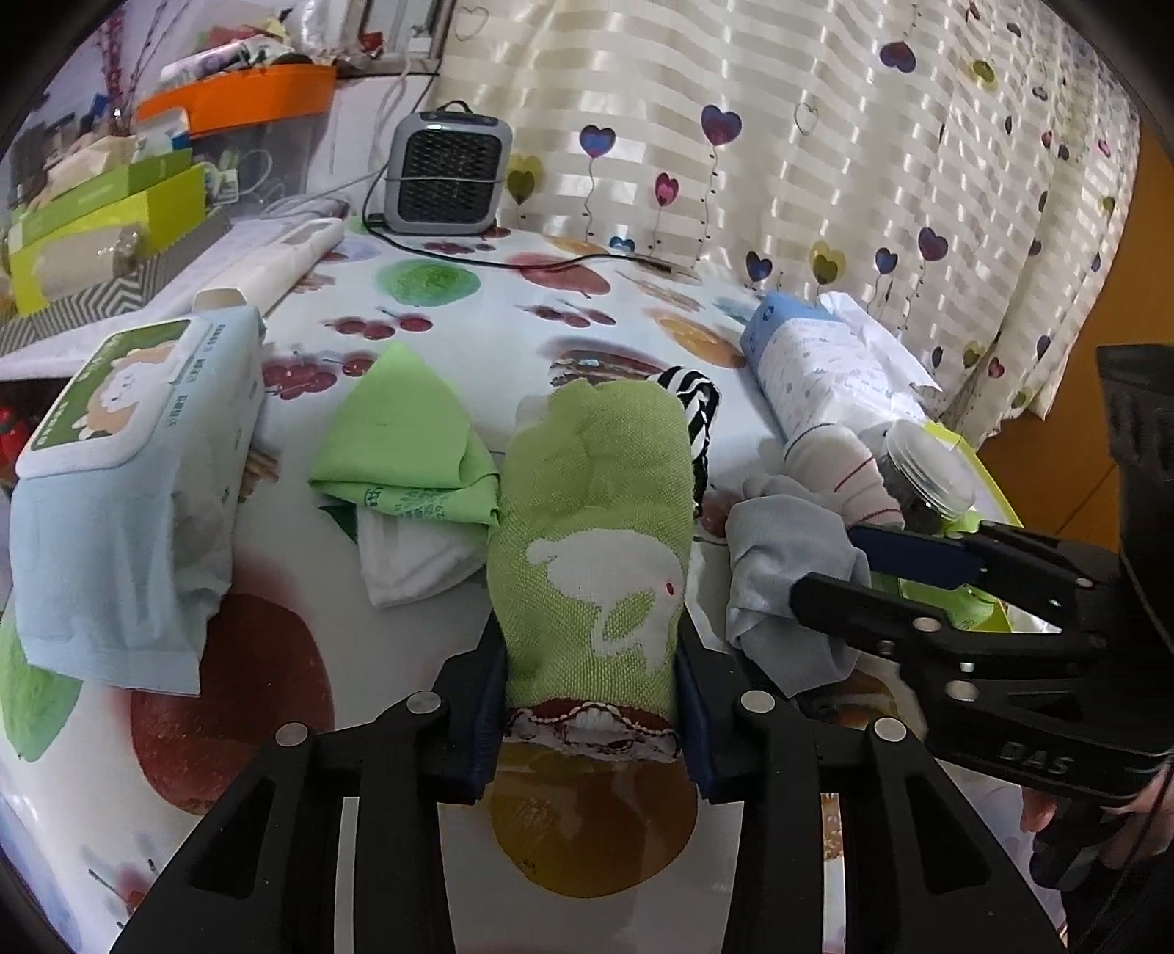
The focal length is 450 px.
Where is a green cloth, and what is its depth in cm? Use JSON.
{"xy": [401, 448], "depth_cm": 14.8}
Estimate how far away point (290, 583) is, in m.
0.131
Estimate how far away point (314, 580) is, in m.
0.136
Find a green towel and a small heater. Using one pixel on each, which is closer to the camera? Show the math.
Green towel: pixel (588, 548), depth ≈ 10.3 cm
Small heater: pixel (446, 170), depth ≈ 33.2 cm
Depths: 10.3 < 33.2
Closer: green towel
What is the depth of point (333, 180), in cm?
48.4
